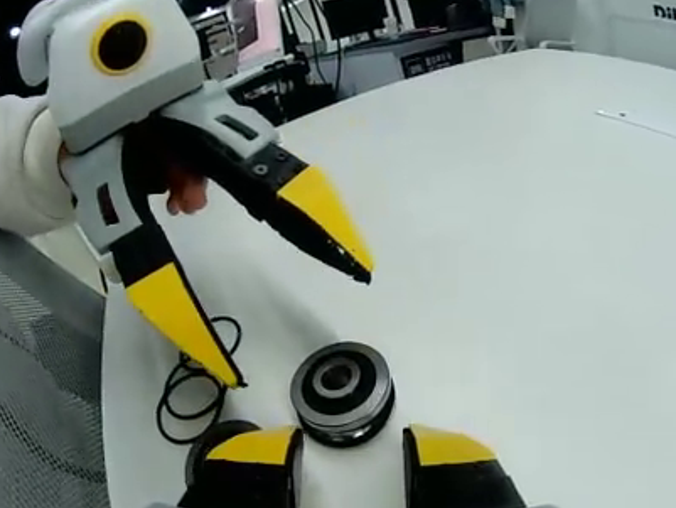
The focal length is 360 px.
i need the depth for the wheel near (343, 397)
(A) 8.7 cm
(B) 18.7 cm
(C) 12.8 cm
C

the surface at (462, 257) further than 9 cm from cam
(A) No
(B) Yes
B

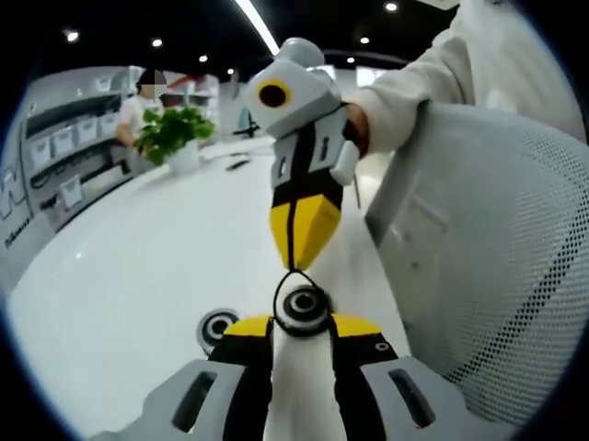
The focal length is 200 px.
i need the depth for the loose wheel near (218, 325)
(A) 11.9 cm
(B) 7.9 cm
A

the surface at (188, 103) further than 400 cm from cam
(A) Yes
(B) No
B

